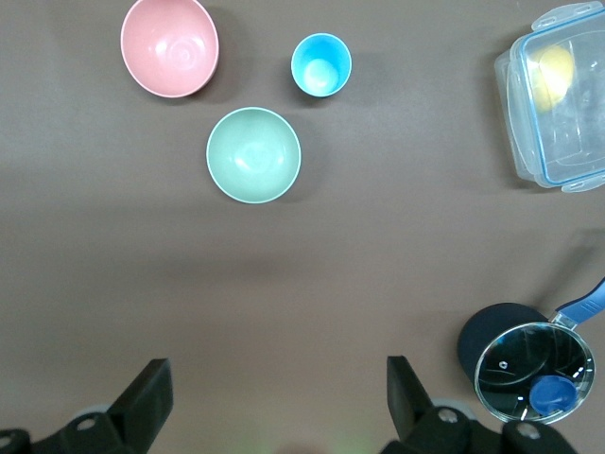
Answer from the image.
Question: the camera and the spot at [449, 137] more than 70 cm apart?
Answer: No

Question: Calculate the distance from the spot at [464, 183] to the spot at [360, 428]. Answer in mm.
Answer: 470 mm

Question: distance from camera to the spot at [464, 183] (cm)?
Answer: 56 cm

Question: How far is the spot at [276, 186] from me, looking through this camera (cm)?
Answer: 55 cm

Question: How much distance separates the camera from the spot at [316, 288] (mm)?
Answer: 611 mm

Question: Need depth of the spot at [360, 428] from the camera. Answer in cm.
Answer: 66 cm

